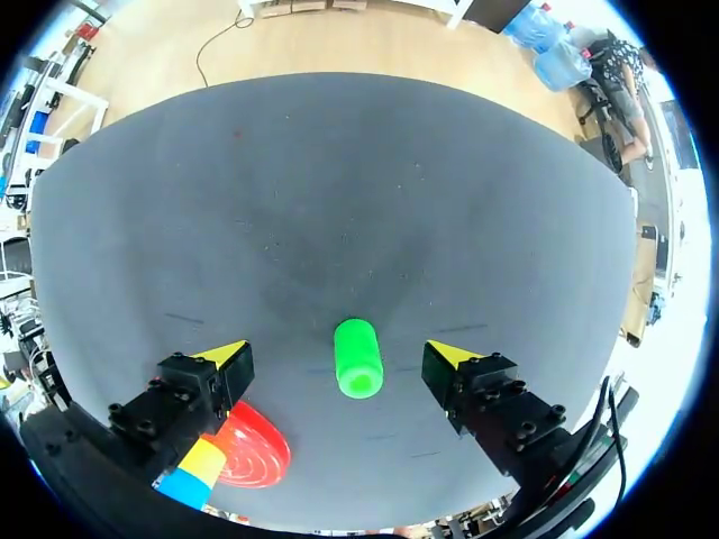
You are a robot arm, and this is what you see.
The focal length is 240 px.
Check whether pixel x=290, y=119 lies at a greater depth than pixel x=300, y=377. Reply YES or NO.
Answer:
NO
Which is at less depth: pixel x=467, y=404 or pixel x=358, y=220?
Answer:
pixel x=467, y=404
Guess how far pixel x=299, y=421 is from the lens. Say it as you would aloud.
Answer:
seventeen centimetres
Give the 3D distance separating pixel x=224, y=233 and pixel x=467, y=404. Say it as you would aloud.
Answer:
sixteen centimetres
What's the camera depth reading for pixel x=328, y=89? Say it as you would aloud.
Answer:
thirteen centimetres
how far is it pixel x=300, y=377 to pixel x=328, y=89
Say it as you would aloud.
Answer:
twenty-one centimetres
Estimate how far from the lens pixel x=224, y=233 is. Say it as you would aloud.
Answer:
fifteen centimetres
